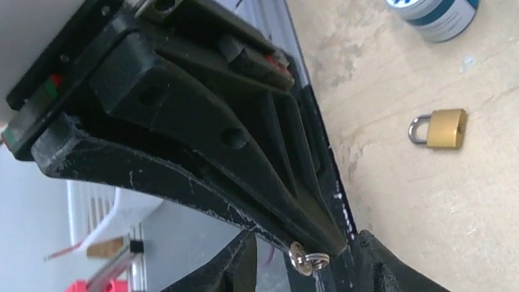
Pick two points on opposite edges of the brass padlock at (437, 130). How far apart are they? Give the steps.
Actual span ≈ 3.6 cm
Opposite edges: (437, 110), (437, 148)
Span in pixels = 148 − 110 = 38 px
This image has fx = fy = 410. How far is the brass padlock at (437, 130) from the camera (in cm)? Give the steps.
Depth = focal length × actual span / span in pixels = 410 × 3.6 / 38 = 38.8 cm
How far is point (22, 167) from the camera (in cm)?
264.4
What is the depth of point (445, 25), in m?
0.380
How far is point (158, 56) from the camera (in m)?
0.109
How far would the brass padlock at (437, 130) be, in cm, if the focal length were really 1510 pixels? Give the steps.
Depth = focal length × actual span / span in pixels = 1510 × 3.6 / 38 = 143.1 cm
